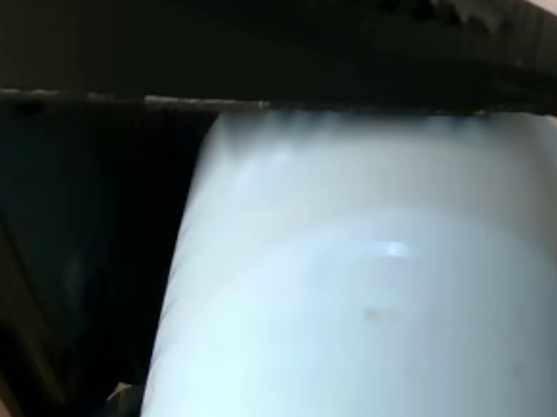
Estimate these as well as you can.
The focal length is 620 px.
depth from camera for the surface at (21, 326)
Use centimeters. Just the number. 10.6
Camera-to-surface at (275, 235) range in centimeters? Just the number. 8.2
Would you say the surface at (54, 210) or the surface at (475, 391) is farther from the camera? surface at (54, 210)
